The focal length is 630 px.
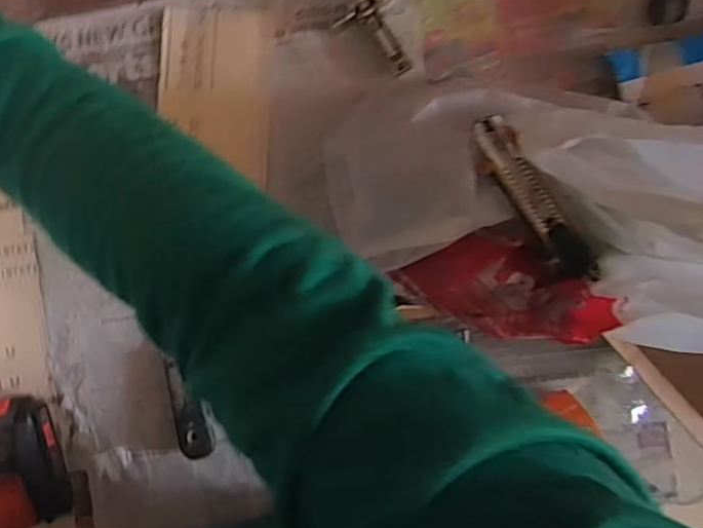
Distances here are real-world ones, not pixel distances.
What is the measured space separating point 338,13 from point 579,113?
21.9 centimetres

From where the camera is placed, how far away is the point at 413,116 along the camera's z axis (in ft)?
1.57

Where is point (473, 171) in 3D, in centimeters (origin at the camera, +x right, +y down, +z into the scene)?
(8.2, -6.9, 47.4)

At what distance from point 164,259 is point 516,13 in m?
0.43

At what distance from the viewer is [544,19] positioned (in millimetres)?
575

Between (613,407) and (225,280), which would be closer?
(225,280)

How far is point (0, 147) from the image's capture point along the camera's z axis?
0.939ft

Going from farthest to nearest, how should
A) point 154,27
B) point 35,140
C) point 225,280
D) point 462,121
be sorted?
1. point 154,27
2. point 462,121
3. point 35,140
4. point 225,280

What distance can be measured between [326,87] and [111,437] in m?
0.38

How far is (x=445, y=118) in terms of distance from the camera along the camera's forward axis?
1.544 ft

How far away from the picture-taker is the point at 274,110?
0.56 m

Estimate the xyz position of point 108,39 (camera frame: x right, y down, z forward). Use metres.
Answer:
(-0.229, -0.213, 0.544)

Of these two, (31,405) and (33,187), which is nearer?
(33,187)

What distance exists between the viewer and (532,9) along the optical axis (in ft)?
1.88

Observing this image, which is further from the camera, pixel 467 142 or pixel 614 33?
pixel 614 33

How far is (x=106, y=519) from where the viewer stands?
23.04 inches

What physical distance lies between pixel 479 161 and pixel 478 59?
14.8 centimetres

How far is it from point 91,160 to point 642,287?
0.36 m

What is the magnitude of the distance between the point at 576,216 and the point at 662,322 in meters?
0.10

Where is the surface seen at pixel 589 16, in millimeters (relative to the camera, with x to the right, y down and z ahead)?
(194, -213, 572)

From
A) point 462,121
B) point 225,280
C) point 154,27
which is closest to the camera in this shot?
point 225,280

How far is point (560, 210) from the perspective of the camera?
1.657 feet

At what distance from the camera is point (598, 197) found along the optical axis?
428 millimetres
